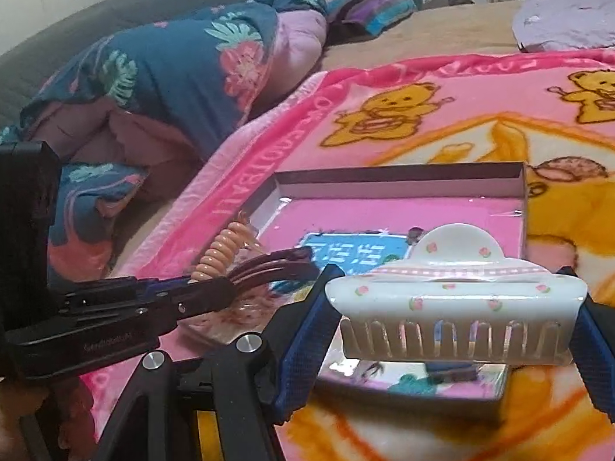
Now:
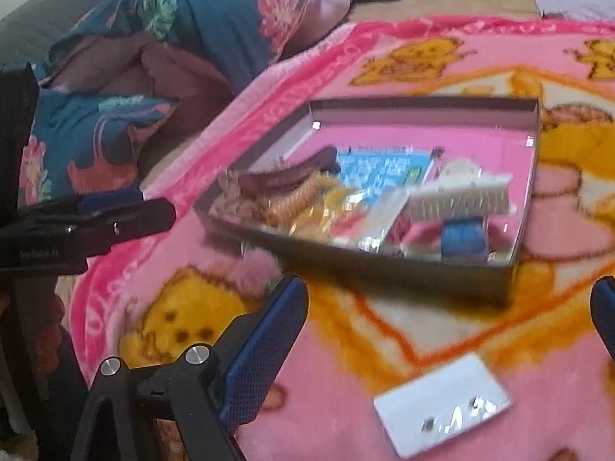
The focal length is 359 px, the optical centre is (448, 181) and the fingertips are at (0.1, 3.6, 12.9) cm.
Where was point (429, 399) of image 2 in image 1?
out of view
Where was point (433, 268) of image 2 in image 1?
[414, 400]
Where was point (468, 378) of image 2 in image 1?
out of view
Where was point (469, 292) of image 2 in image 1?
[458, 414]
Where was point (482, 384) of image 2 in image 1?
out of view
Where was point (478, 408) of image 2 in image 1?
out of view
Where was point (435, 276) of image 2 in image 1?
[420, 403]
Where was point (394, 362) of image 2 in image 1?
out of view
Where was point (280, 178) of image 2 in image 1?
[251, 270]
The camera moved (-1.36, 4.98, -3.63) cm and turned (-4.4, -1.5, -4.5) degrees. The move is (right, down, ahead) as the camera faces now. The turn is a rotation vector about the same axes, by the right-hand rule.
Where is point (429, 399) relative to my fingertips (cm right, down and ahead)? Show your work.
Match in image 1: out of view, so can't triangulate
Depth: about 16.0 cm
Right of the camera: about -1.0 cm
Down from the camera: about 11.2 cm
From the fingertips = (right, down, depth) - fingertips = (-1.0, 11.2, 16.0) - (0.1, 3.6, 12.9) = (-1.1, 7.6, 3.1) cm
Would closing now pinch that exact spot? no
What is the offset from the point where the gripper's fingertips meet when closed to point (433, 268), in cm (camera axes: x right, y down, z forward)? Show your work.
Match in image 1: (414, 400)
Lens distortion: too large to triangulate
Depth: about 21.1 cm
Right of the camera = (x - centre x) * depth / focal length = (433 - 448) * 21.1 / 359 = -0.9 cm
Down from the camera = (y - centre y) * depth / focal length = (268 - 181) * 21.1 / 359 = 5.1 cm
From the fingertips = (right, down, depth) - fingertips = (-0.9, 5.1, 21.1) - (0.1, 3.6, 12.9) = (-1.0, 1.5, 8.2) cm
Would closing now pinch that exact spot? no
